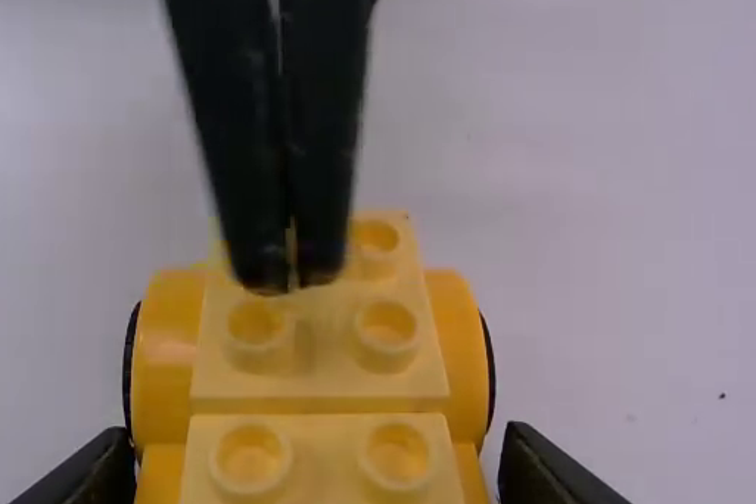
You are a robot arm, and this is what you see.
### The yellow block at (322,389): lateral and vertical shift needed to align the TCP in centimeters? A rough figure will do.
right by 0 cm, up by 2 cm

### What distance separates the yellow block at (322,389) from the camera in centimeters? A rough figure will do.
7 cm

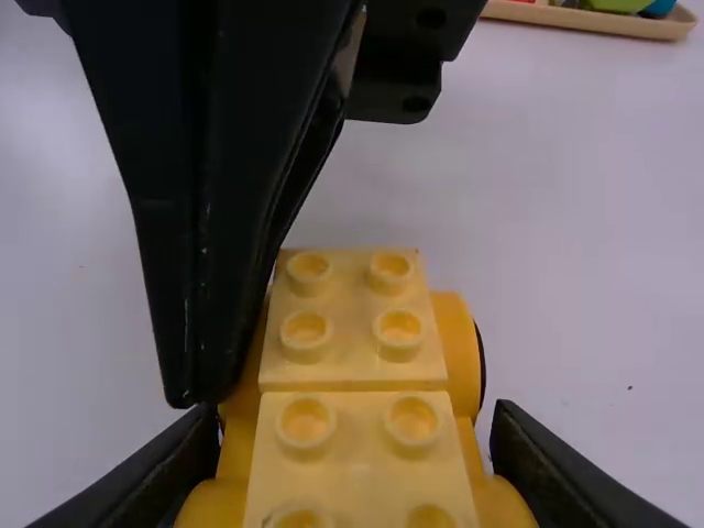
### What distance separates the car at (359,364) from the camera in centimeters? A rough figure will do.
8 cm

